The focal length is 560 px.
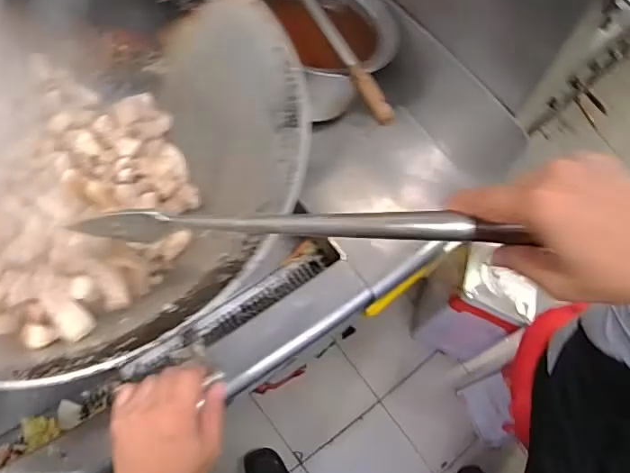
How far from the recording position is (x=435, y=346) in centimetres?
171.4

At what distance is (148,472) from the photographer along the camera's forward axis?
16.87 inches

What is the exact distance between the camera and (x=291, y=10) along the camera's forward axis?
1075 mm

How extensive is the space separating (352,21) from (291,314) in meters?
0.503

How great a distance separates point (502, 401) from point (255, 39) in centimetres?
122.5

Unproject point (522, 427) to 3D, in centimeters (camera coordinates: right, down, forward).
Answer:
(56.1, 48.0, 132.0)

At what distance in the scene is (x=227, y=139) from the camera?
2.386 feet

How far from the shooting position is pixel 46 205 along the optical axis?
0.593 meters

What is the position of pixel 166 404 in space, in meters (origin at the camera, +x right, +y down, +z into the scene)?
(-0.126, 0.147, 0.457)

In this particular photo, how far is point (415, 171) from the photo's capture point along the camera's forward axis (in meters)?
1.020

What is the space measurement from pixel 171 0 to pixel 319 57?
0.360 meters

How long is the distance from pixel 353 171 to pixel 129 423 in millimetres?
670

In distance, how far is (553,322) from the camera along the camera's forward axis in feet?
4.399

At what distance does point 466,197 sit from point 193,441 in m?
0.305

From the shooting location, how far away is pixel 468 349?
172.4cm

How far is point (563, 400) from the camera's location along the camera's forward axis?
1.165 m

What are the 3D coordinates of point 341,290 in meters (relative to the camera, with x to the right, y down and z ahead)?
(0.042, 0.082, 0.865)
